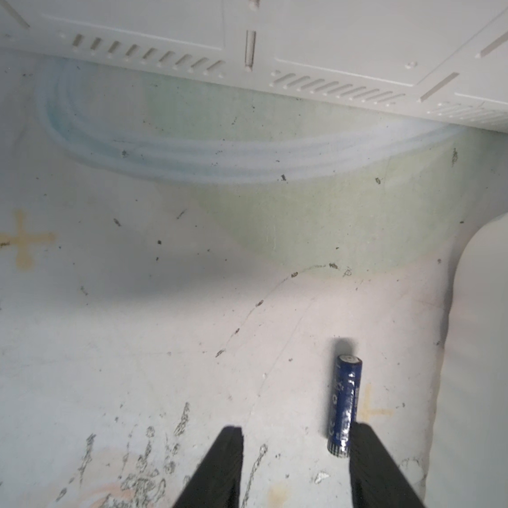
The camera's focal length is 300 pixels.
Would the gripper still be short of the dark blue battery near (x=347, y=364) after advancing 0.02 m in the direction it points?

Yes.

Left/right offset of the dark blue battery near (x=347, y=364) with respect to the end effector? Tell me briefly.

Approximately 0.026 m to the right.

